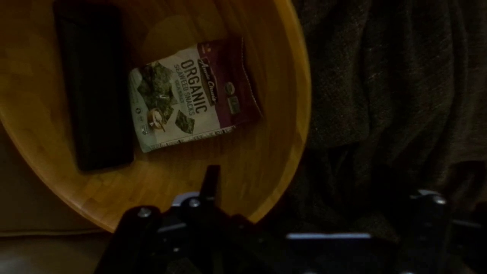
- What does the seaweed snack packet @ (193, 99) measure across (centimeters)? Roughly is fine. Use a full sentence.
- The estimated width of the seaweed snack packet @ (193, 99) is 9 cm.
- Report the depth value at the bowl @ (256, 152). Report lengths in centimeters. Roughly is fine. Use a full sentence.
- The depth of the bowl @ (256, 152) is 27 cm.
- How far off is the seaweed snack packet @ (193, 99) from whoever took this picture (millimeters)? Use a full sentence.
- From where the picture was taken, the seaweed snack packet @ (193, 99) is about 279 mm away.
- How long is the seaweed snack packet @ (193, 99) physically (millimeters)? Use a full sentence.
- In the real world, the longest dimension of the seaweed snack packet @ (193, 99) is about 126 mm.
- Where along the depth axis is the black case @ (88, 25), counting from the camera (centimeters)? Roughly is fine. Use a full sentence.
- Looking through the camera, the black case @ (88, 25) is about 25 cm away.
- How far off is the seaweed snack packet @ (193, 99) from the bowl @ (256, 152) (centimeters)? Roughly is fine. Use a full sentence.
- The direct distance between the bowl @ (256, 152) and the seaweed snack packet @ (193, 99) works out to 8 cm.
